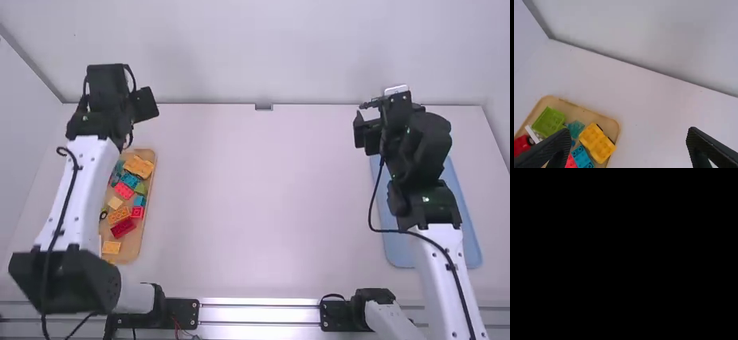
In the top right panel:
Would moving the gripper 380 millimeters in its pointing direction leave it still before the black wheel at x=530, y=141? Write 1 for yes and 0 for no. 0
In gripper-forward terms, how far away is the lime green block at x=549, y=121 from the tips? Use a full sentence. To be level with the lime green block at x=549, y=121, the gripper must still advance 210 millimeters.
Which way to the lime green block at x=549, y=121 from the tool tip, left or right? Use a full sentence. The lime green block at x=549, y=121 lies to the gripper's left.
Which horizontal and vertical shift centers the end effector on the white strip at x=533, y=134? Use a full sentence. The planar move that aligns the end effector with the white strip at x=533, y=134 is 247 millimeters left and 196 millimeters down.
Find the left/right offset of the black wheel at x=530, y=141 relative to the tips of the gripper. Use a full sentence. The left/right displacement of the black wheel at x=530, y=141 relative to the tool tip is 260 millimeters left.
